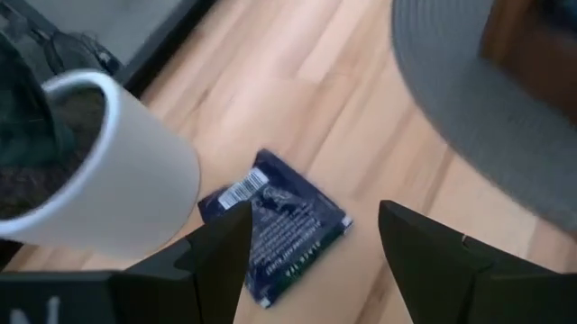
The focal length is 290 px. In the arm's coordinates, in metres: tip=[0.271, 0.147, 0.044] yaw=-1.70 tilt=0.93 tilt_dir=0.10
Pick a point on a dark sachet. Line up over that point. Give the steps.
Dark sachet: pixel (299, 220)
Going straight down, the gripper lands at: (340, 251)
Error right in the image ≈ -0.020 m
Error up in the image ≈ 0.017 m
Image right, in the arm's axes = (cos(yaw), sin(yaw)) = (cos(-1.70), sin(-1.70)) = (-0.129, -0.992)
Image up, in the arm's axes = (-sin(yaw), cos(yaw)) = (0.992, -0.129)
Move = error right × image right + error up × image up = -0.020 × (-0.129, -0.992) + 0.017 × (0.992, -0.129) = (0.019, 0.018) m
New position = tip + move = (0.271, 0.147) + (0.019, 0.018) = (0.290, 0.165) m
Distance to move = √(0.019² + 0.018²) = 0.026 m
Lined up before the move (within 0.02 m)? 0.026 ≥ 0.02, so no
